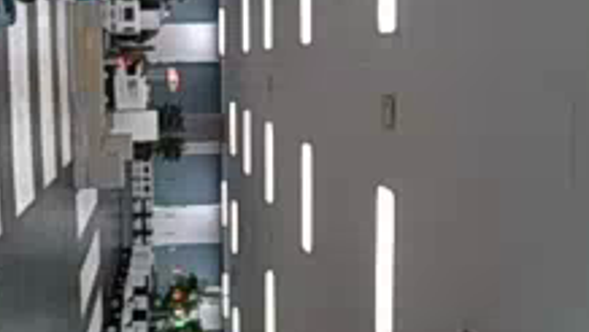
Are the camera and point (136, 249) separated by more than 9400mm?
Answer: Yes.
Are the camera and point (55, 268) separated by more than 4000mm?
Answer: Yes.
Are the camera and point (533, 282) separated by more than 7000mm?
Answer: No.
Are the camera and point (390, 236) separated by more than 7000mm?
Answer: No.
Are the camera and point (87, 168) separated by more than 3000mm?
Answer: Yes.
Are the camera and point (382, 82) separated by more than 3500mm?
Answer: Yes.
